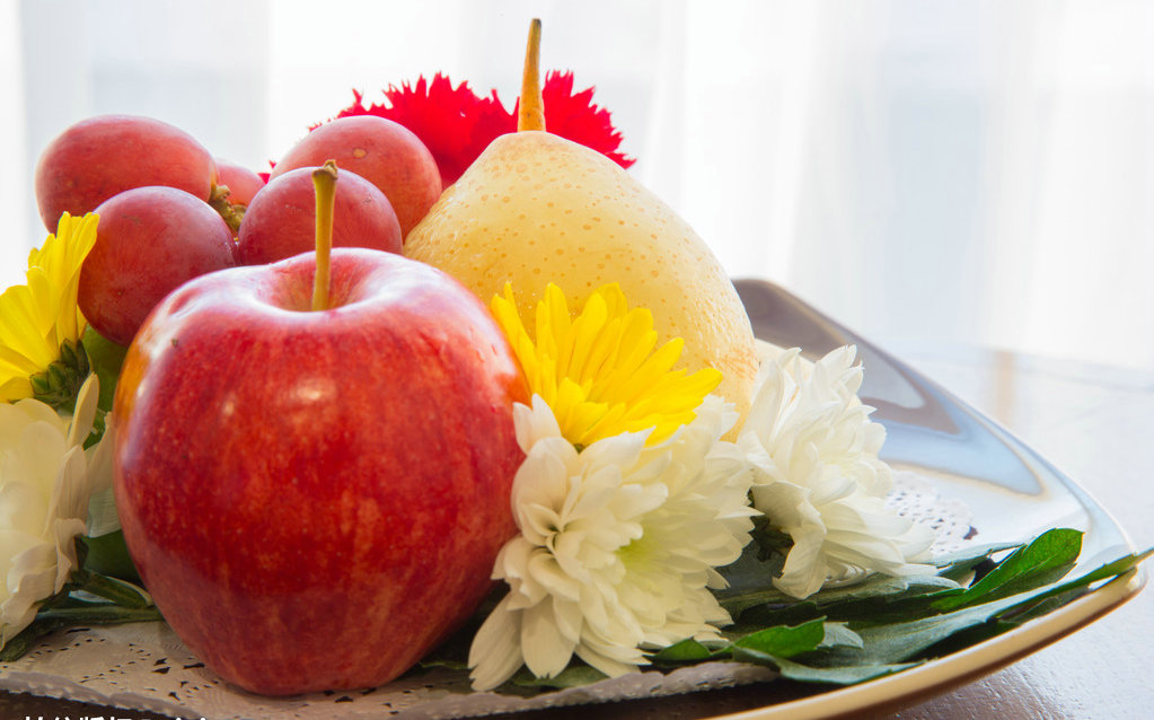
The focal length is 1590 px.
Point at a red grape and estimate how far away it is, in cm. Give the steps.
Location: (116, 164)
Edge pixels: (36, 175), (206, 150)
Size in pixels = √((206 - 36)² + (175 - 150)²) = 172 px
Real size ≈ 3.6 cm
Depth = focal length × real size / size in pixels = 1590 × 3.6 / 172 = 33.3 cm
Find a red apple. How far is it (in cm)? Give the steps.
Location: (317, 466)
Edge pixels: (265, 691), (366, 252)
Size in pixels = √((366 - 265)² + (691 - 252)²) = 450 px
Real size ≈ 7.6 cm
Depth = focal length × real size / size in pixels = 1590 × 7.6 / 450 = 26.9 cm
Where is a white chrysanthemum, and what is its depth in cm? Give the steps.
Location: (614, 546)
Edge pixels: (473, 684), (734, 414)
Size in pixels = √((734 - 473)² + (684 - 414)²) = 376 px
Real size ≈ 6.6 cm
Depth = focal length × real size / size in pixels = 1590 × 6.6 / 376 = 27.9 cm
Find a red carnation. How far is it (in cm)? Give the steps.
Location: (487, 119)
Edge pixels: (314, 125), (611, 123)
Size in pixels = √((611 - 314)² + (125 - 123)²) = 297 px
Real size ≈ 7.5 cm
Depth = focal length × real size / size in pixels = 1590 × 7.5 / 297 = 40.2 cm
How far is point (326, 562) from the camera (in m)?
0.264
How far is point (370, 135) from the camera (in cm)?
35.1
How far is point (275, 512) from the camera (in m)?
0.262
